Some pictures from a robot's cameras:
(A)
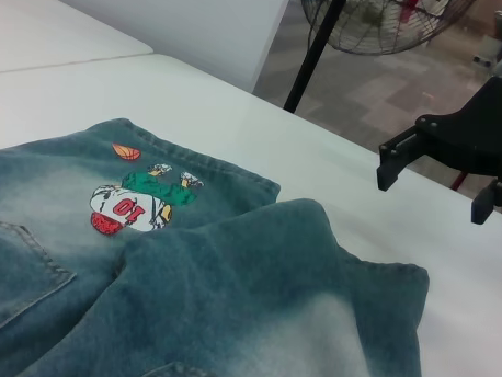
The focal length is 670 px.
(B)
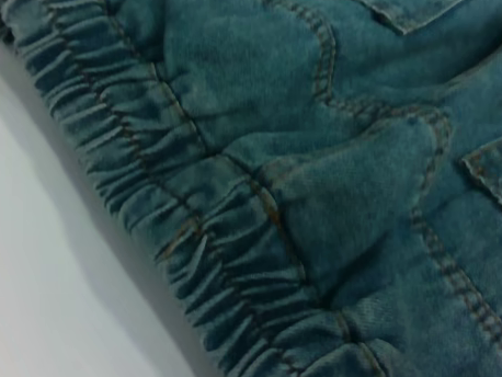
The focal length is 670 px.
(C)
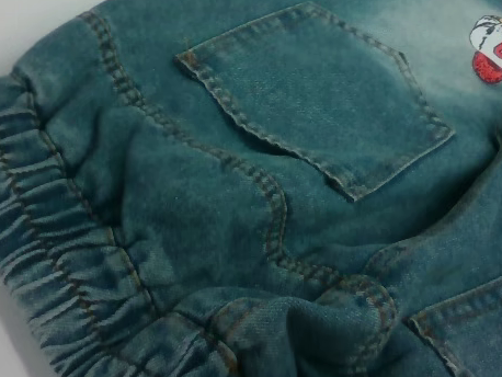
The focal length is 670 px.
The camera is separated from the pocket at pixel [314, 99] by 350 millimeters.
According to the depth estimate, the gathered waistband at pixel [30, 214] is 243 millimeters from the camera.
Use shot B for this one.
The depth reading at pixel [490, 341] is 232 millimeters.
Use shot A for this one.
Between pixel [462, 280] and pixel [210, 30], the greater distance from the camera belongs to pixel [210, 30].
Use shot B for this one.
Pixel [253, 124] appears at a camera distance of 251 millimeters.
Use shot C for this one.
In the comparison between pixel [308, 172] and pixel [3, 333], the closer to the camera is pixel [3, 333].
